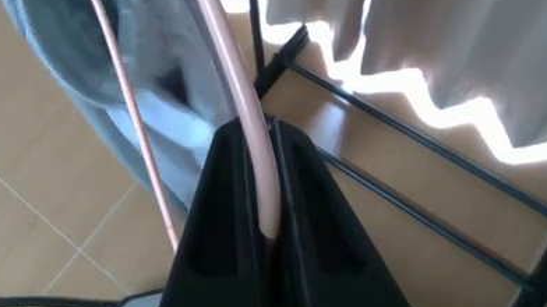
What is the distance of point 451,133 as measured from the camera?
1.112 meters

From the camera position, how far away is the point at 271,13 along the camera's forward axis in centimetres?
115.4

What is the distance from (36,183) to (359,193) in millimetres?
828

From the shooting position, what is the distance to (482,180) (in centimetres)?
106.7

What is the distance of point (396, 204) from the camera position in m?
1.062

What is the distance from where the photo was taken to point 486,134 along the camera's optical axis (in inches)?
42.76

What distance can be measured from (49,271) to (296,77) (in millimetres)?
792

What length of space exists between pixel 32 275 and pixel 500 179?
112.4 cm

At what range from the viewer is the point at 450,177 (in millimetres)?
1076

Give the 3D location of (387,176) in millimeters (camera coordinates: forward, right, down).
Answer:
(1089, 263, 54)

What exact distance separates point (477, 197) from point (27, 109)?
1.188m

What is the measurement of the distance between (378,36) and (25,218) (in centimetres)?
97.1

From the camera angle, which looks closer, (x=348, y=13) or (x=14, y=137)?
(x=348, y=13)

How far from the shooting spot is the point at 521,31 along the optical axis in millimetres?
831

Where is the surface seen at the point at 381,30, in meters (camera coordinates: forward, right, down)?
(0.991, 0.229, -0.262)

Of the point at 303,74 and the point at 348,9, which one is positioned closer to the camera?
the point at 348,9

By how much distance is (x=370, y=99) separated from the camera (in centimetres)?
115.7

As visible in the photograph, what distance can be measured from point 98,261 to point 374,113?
76.3 centimetres

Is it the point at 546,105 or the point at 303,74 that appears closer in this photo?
the point at 546,105

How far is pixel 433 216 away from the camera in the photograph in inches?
41.24

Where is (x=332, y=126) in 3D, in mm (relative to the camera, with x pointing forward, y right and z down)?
(1145, 146, -67)
